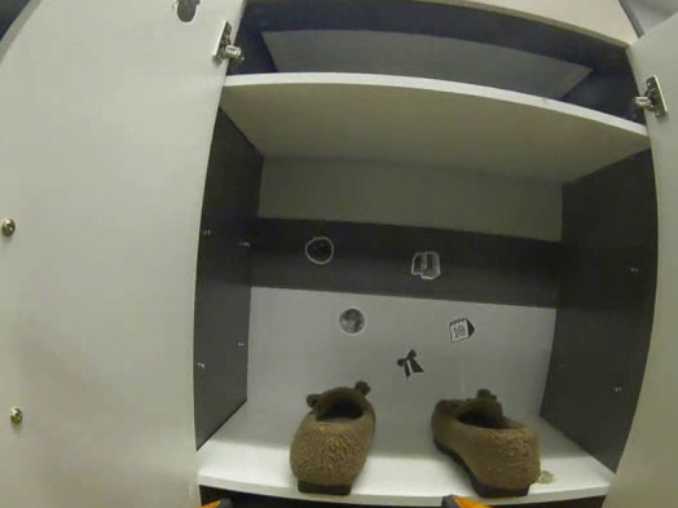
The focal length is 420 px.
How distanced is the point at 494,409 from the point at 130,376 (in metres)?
0.348

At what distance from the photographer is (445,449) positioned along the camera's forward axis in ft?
1.359

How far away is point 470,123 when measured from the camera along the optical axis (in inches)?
17.28

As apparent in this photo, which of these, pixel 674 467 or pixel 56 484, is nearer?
pixel 56 484

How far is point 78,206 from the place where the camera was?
0.197m

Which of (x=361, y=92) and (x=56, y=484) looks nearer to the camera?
(x=56, y=484)

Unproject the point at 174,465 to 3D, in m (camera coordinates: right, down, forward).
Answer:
(-0.148, 0.203, 0.295)

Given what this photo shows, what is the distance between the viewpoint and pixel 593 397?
1.359 ft

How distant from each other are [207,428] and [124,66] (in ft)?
1.397

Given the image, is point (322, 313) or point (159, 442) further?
point (322, 313)

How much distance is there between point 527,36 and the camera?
42.8 centimetres

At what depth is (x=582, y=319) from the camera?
0.490 m

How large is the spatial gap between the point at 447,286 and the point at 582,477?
0.362m

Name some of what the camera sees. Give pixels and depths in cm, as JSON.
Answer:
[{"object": "shoe cabinet", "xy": [415, 120], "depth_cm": 45.1}]

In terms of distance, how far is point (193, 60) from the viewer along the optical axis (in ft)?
1.007

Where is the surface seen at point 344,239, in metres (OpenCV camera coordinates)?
(0.009, -0.025, 0.618)

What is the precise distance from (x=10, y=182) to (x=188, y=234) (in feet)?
0.647

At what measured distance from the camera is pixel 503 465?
283 millimetres
